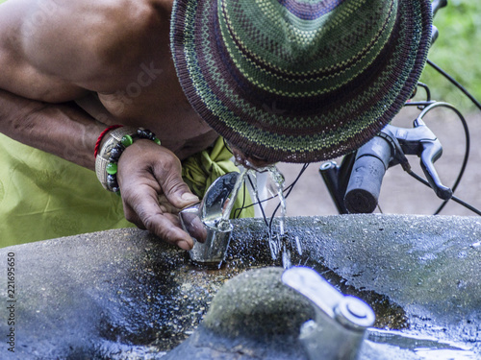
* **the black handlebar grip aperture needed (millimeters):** 33
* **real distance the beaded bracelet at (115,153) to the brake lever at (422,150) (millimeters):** 341
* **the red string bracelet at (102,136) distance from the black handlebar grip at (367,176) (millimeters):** 306
